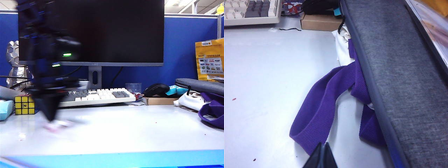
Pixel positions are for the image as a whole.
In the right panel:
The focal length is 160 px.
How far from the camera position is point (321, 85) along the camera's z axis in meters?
0.278

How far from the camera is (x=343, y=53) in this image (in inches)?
12.71

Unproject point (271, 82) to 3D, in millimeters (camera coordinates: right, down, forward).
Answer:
(-123, -2, 298)

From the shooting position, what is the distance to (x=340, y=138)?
0.227 metres

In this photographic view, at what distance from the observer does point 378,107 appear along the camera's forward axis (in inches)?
6.83

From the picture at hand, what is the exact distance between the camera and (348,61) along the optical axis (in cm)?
29.8

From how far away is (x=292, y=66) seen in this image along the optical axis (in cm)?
33.6

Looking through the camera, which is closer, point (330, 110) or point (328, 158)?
point (328, 158)

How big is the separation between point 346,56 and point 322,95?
9.1 cm

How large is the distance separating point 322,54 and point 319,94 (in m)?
0.133

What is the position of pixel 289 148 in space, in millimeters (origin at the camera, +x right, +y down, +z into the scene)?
(-64, 86, 212)

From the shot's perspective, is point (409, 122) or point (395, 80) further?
point (395, 80)

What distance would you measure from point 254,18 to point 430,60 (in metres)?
0.420

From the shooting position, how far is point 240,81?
295mm

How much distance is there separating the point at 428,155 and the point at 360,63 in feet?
0.468

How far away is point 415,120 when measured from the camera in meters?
0.154

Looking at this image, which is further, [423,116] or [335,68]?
[335,68]

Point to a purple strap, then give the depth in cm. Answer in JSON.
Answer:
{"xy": [326, 105], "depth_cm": 21.9}
